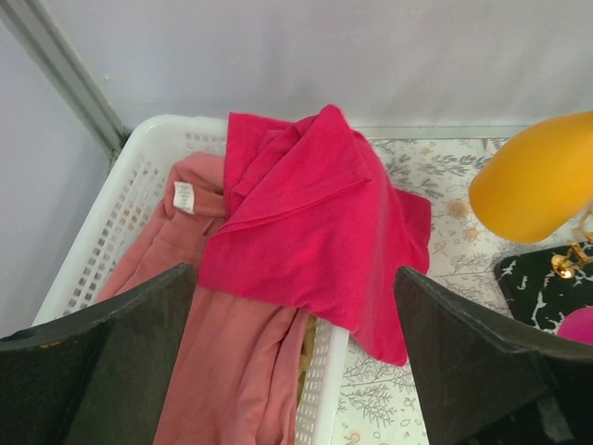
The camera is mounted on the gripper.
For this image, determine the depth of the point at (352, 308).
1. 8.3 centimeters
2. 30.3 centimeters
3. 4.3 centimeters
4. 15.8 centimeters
2

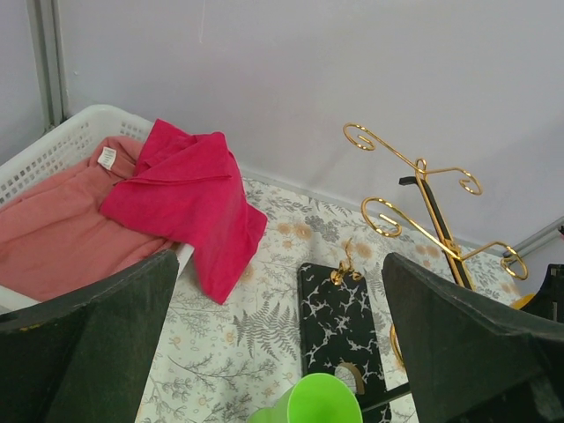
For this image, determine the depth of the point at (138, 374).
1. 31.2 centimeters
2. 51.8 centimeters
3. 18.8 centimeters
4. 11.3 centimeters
4

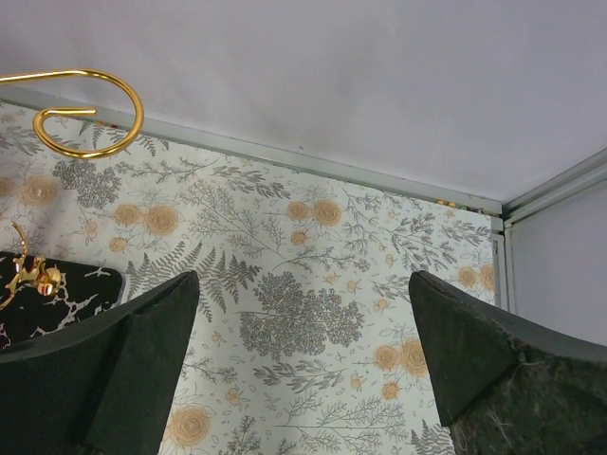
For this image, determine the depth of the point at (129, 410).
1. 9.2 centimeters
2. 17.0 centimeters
1

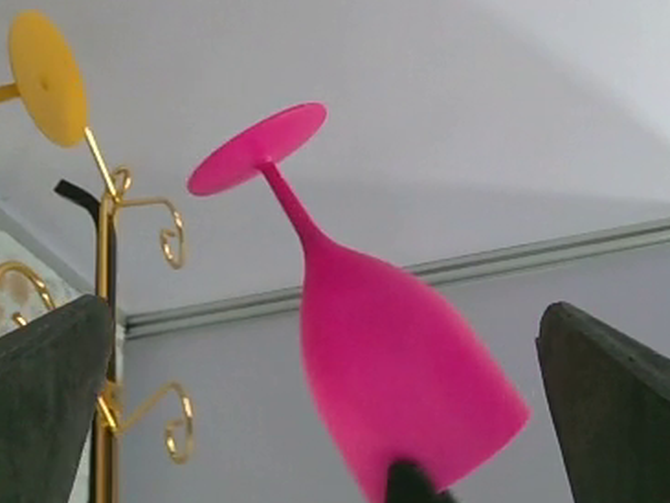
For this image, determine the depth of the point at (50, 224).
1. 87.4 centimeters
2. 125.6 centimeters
1

